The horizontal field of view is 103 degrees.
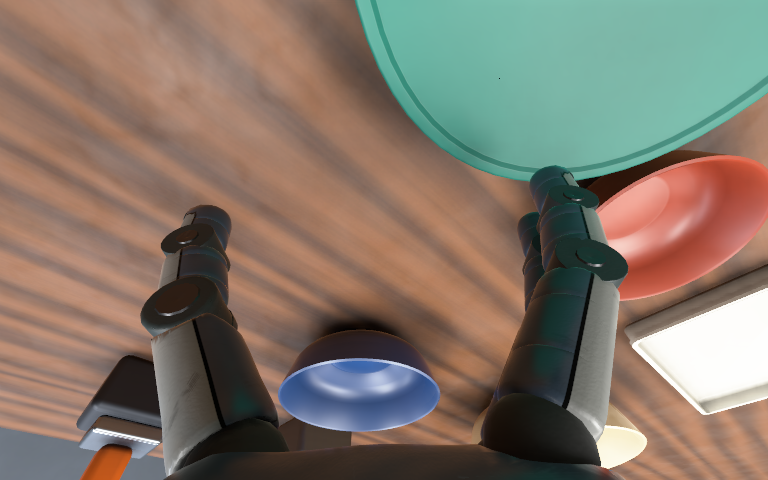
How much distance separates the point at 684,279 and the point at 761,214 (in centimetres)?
5.5

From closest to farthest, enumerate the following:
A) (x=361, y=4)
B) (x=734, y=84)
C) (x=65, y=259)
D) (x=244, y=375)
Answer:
(x=244, y=375)
(x=361, y=4)
(x=734, y=84)
(x=65, y=259)

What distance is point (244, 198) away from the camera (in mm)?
207

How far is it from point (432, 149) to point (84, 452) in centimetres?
268.5

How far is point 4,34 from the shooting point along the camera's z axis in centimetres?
14.7

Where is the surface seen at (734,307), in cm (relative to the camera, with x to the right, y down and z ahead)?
(32.9, 6.3, 28.9)

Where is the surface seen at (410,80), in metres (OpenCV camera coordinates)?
(0.010, -0.062, 0.120)

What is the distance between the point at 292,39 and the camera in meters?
0.151

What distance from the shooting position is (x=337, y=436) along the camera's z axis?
42.5cm

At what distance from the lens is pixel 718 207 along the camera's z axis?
0.194 metres

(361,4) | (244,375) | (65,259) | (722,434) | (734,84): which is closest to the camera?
(244,375)

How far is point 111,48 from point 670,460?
0.985 meters

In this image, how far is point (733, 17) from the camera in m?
0.109

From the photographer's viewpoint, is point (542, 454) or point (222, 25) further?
point (222, 25)

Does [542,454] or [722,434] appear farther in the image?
[722,434]

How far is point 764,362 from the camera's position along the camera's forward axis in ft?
1.170

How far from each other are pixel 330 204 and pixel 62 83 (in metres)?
0.152

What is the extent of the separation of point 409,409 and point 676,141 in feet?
1.021

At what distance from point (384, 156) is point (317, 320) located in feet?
0.582

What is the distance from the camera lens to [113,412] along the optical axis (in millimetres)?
289

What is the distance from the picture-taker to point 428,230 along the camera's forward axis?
228mm

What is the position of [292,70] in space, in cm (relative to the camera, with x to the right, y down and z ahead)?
(-4.7, -8.8, 15.9)

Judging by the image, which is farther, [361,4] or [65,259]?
[65,259]
